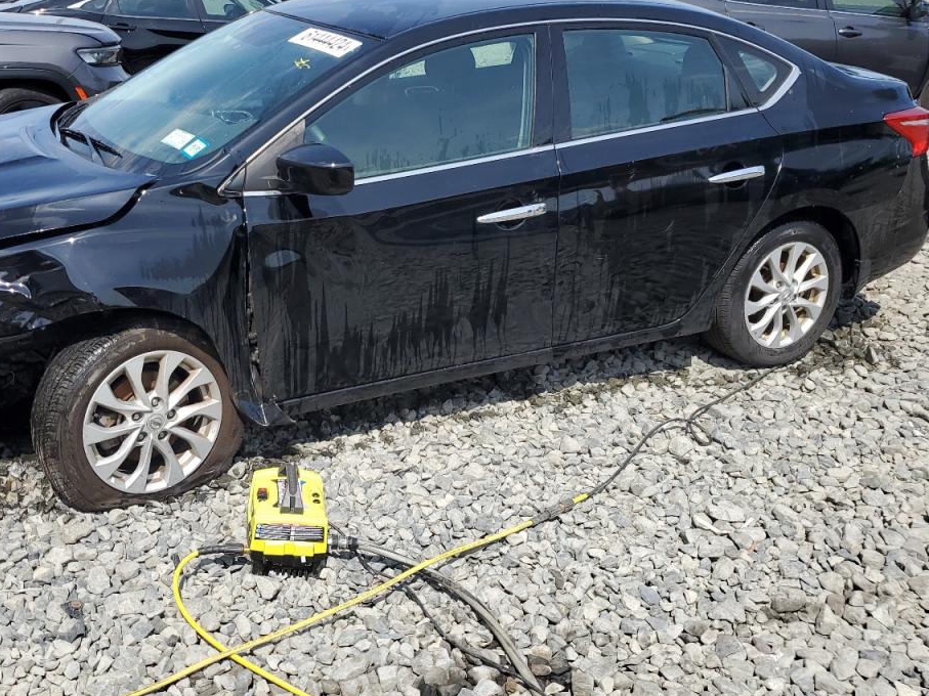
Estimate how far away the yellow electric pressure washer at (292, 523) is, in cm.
345.1
